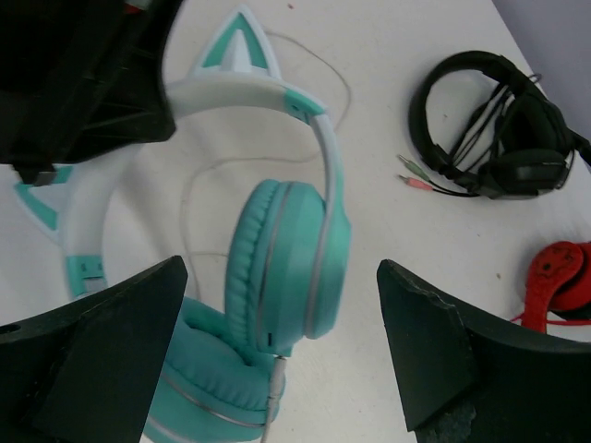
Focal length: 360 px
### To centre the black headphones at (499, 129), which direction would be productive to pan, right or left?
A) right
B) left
A) right

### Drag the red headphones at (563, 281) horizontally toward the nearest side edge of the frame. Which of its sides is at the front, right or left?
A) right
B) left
A) right

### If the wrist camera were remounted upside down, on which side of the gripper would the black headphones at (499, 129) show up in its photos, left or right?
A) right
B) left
B) left

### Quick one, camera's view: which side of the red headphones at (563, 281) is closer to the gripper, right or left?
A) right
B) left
B) left

